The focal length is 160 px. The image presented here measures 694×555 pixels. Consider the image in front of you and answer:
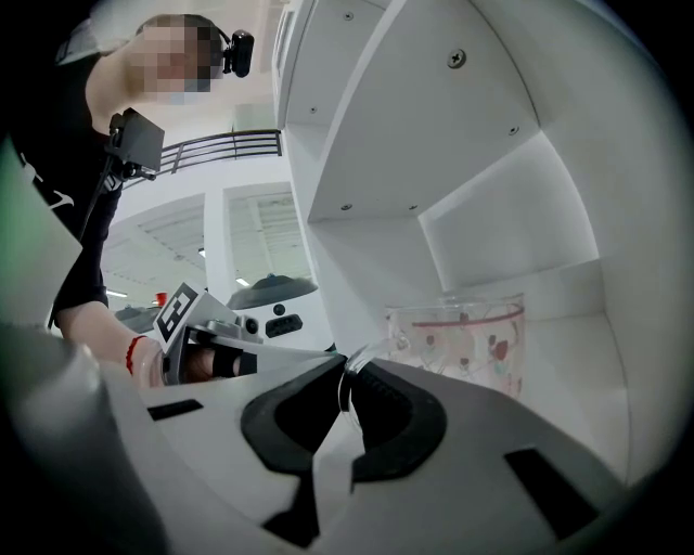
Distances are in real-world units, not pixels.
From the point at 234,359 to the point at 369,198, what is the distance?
225 millimetres

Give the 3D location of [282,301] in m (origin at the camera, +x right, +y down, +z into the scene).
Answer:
(-0.308, 0.114, 0.721)

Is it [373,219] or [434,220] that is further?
[434,220]

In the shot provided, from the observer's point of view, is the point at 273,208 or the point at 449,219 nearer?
the point at 449,219

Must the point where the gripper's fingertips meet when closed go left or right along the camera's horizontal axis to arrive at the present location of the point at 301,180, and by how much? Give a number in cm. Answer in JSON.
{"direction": "left", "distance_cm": 6.8}

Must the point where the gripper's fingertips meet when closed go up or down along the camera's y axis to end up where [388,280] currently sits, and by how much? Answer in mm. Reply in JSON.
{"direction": "up", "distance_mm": 48}

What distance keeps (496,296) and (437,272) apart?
11.5 centimetres

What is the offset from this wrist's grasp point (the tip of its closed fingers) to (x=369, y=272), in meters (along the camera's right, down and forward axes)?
(0.036, -0.060, 0.133)

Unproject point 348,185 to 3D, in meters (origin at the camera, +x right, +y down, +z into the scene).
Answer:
(-0.001, -0.100, 0.166)

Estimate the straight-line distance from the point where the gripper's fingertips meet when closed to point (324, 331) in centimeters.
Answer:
74.1

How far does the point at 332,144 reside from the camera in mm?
107

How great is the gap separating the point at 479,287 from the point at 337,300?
0.782ft

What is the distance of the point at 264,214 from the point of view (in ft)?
7.649

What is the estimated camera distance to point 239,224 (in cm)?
222.0

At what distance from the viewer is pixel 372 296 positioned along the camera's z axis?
23.4cm

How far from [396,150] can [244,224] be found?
2.841 m

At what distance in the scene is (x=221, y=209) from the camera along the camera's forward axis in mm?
1385

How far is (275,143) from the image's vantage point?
1.937m

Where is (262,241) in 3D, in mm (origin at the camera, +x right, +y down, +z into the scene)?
(-1704, -713, 2984)

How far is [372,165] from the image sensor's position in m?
0.142

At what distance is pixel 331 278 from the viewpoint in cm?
21.6

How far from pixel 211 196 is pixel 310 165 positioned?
1.921m

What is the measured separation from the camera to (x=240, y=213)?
200.1cm

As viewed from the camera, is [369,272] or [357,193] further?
[369,272]

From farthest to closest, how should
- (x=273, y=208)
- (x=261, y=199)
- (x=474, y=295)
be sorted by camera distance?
(x=273, y=208) → (x=261, y=199) → (x=474, y=295)

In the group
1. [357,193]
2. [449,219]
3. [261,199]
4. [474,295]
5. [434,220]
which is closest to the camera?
[357,193]

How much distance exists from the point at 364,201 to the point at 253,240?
322.5 cm
